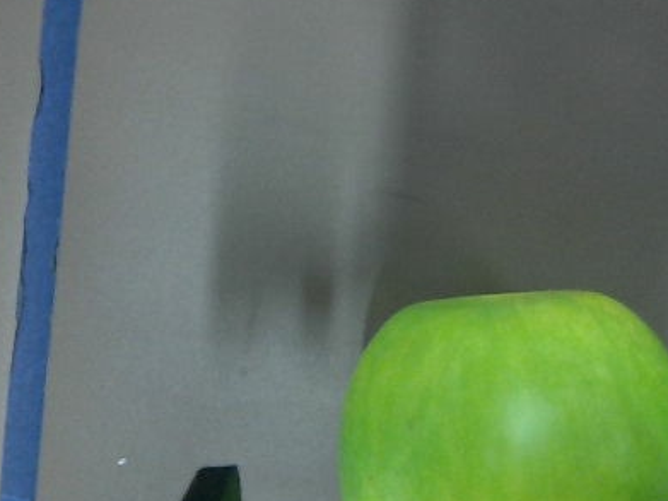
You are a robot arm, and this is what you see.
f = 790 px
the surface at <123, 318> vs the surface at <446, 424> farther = The surface at <123, 318>.
